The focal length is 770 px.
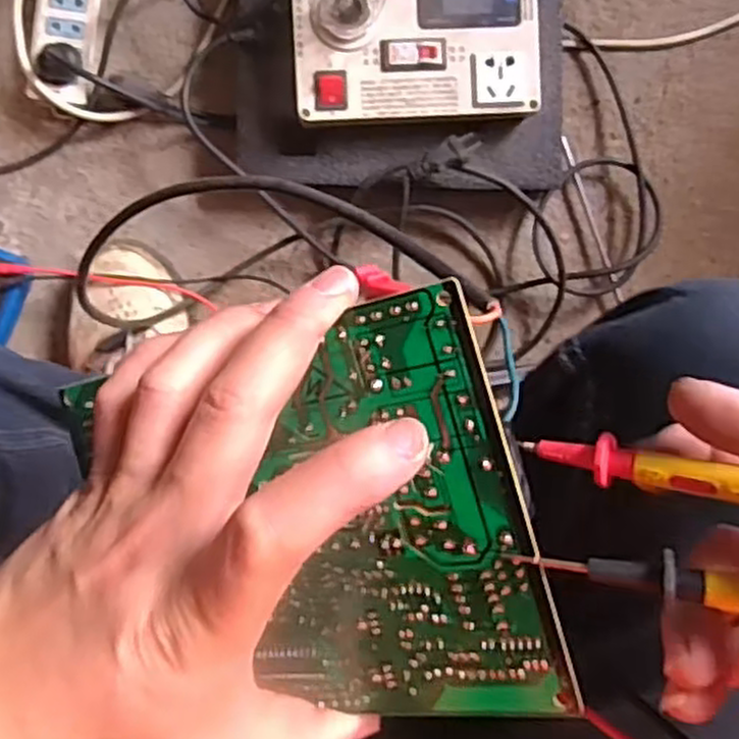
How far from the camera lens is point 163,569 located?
0.700ft

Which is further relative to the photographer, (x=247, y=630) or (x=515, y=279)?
(x=515, y=279)

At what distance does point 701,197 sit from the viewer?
27.95 inches

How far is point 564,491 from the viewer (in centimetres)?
31.6

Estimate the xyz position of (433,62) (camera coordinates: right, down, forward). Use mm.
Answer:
(52, -248, 596)

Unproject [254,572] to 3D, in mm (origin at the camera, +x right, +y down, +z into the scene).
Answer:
(-28, 48, 192)

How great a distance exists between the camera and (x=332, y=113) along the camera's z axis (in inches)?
23.71

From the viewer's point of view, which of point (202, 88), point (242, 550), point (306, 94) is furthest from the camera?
point (202, 88)

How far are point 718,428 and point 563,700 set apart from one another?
89 mm

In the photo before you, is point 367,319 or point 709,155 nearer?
point 367,319

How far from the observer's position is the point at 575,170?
2.279 feet

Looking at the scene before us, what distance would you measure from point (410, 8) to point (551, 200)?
220 mm

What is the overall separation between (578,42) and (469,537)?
589mm

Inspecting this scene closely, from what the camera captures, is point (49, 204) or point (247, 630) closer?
point (247, 630)

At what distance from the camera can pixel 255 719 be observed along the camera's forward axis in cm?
24.0

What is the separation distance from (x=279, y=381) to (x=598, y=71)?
1.937ft

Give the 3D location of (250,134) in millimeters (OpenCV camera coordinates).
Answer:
(-104, -204, 643)

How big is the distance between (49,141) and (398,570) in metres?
0.589

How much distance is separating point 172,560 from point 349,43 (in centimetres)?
48.7

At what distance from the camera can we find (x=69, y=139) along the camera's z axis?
67.3 cm

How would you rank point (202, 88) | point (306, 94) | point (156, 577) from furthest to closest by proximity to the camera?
point (202, 88) > point (306, 94) > point (156, 577)

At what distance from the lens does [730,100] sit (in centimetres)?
70.1

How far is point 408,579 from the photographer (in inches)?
9.62
